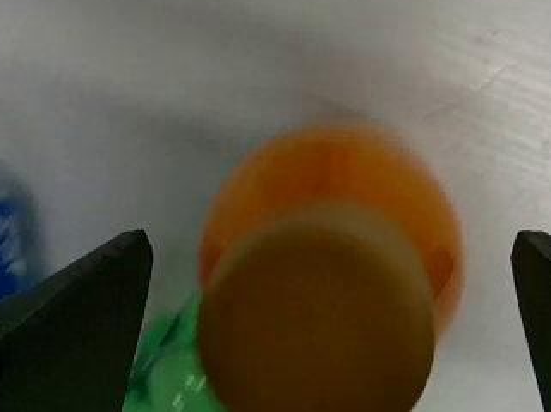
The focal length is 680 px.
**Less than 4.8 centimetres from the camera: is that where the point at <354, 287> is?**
Nope.

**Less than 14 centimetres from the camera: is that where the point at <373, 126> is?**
Nope.

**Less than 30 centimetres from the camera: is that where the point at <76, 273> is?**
Yep.

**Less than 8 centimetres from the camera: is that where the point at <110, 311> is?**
Nope.

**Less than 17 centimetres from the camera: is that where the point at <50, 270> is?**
Nope.

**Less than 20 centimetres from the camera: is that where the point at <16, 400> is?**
Yep.

